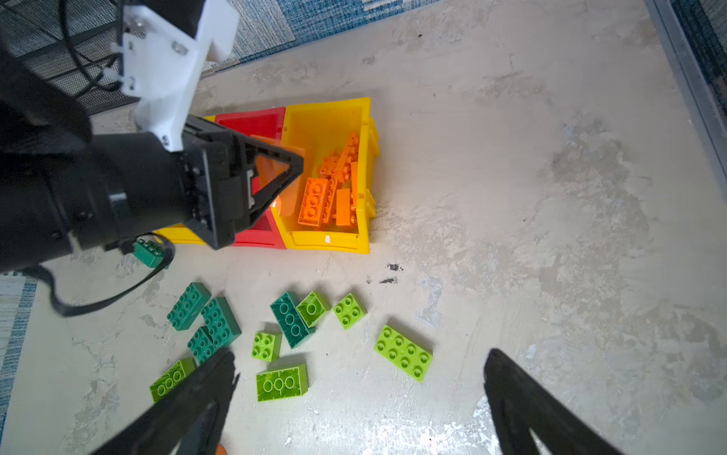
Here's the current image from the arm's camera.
- If a zoomed-in crop is centered on the orange brick @ column 314, row 196 and I want it on the teal brick @ column 187, row 307 instead, which way do I slide the crop, left or right?
- left
- Which side of the teal brick @ column 187, row 307 is its far side from the gripper, right or left, as the camera sees it?
- left
- Suppose the gripper picks items starting from the bottom of the frame and working up. Which of the teal brick @ column 187, row 307 or the orange brick @ column 314, row 196 does it pick first?
- the teal brick
- If this image is rotated 90 degrees clockwise, would the orange brick @ column 314, row 196 end up below or above the gripper?
- above
